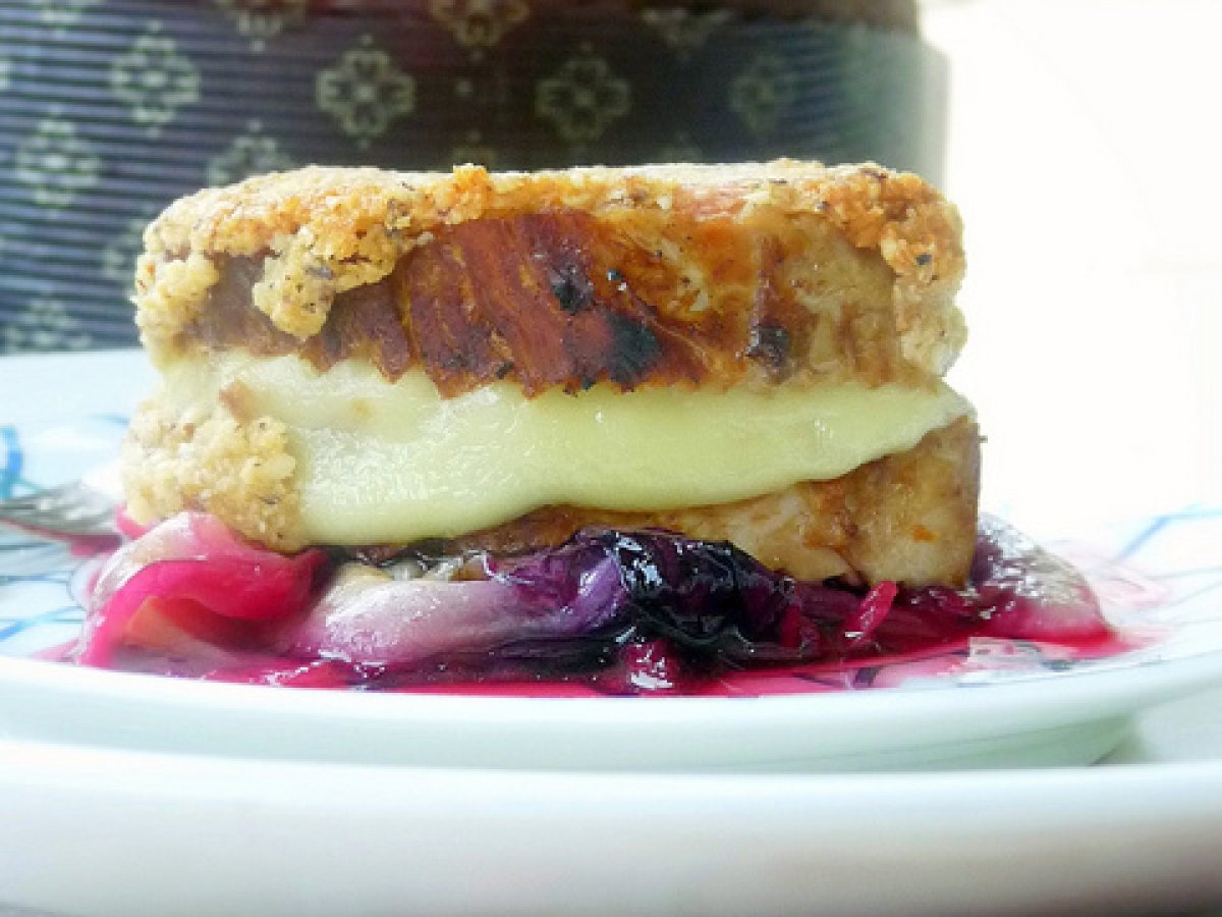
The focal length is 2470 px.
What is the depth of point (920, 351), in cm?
23.5
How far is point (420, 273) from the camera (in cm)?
23.2
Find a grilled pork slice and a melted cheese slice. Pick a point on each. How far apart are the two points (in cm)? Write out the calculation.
Grilled pork slice: at (569, 273), depth ≈ 23.0 cm
Melted cheese slice: at (543, 441), depth ≈ 23.4 cm
Difference across the image ≈ 1.6 cm
Depth difference = 23.4 − 23.0 = 0.4 cm
Total distance = √(difference across the image² + depth difference²) = √(1.6² + 0.4²) = 1.6 cm
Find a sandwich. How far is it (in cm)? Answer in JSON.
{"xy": [552, 433], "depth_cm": 23.4}
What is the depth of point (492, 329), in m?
0.23
